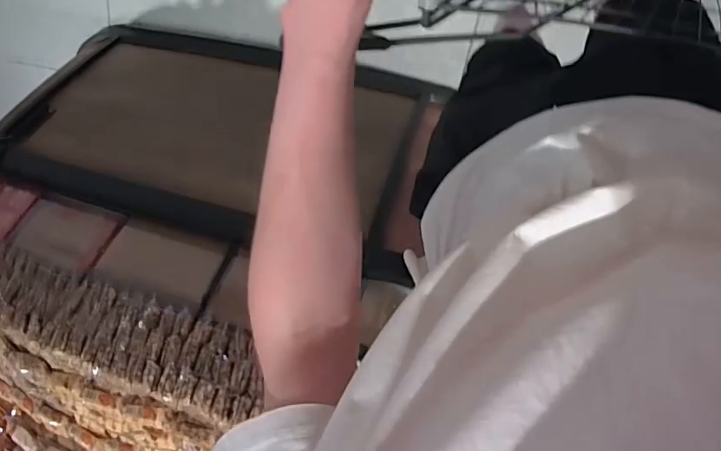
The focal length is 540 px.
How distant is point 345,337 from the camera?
0.368m

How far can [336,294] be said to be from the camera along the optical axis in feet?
1.218

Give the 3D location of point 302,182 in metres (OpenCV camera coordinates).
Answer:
(-0.039, -0.028, 0.353)

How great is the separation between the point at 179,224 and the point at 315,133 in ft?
2.559

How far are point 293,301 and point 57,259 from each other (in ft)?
2.571

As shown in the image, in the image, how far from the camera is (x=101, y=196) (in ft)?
3.527

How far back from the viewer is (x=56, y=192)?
108.0 cm

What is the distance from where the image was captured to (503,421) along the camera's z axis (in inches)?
9.03

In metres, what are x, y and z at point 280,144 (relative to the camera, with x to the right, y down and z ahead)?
(-0.056, -0.054, 0.360)

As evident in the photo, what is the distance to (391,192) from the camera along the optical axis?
3.495 ft

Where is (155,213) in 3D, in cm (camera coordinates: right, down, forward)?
(-43.5, -2.4, 105.9)

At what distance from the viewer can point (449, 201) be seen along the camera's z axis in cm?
50.3

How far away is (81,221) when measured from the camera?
1.011m

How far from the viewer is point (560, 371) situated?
23.4cm
